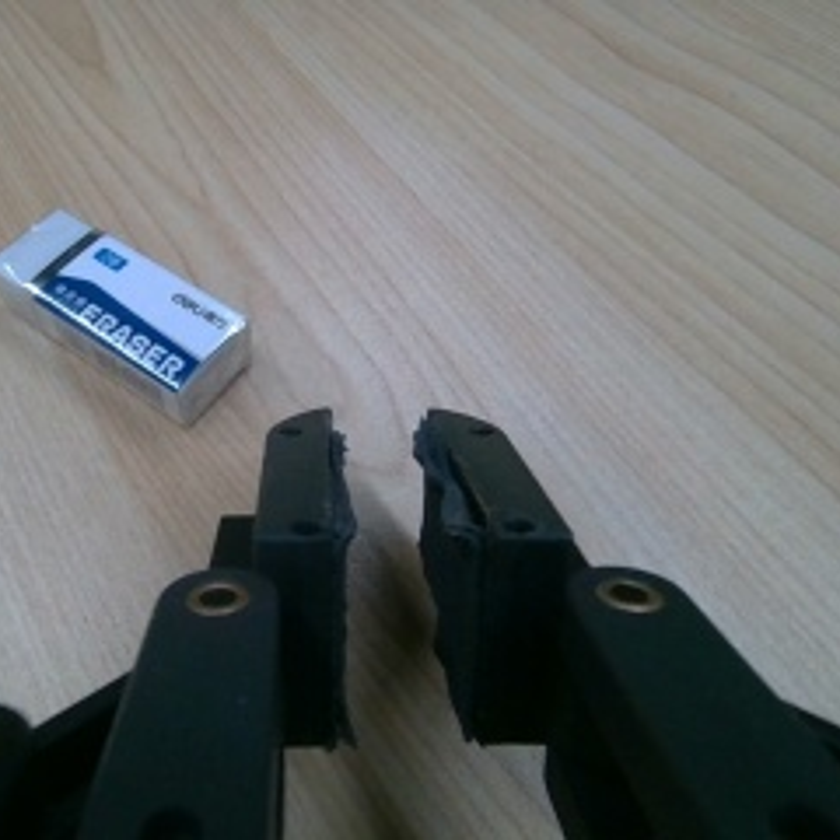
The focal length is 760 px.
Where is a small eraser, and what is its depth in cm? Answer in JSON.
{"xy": [89, 288], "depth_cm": 12.0}
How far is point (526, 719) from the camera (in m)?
0.074
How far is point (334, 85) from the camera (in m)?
0.169
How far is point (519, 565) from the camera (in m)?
0.069
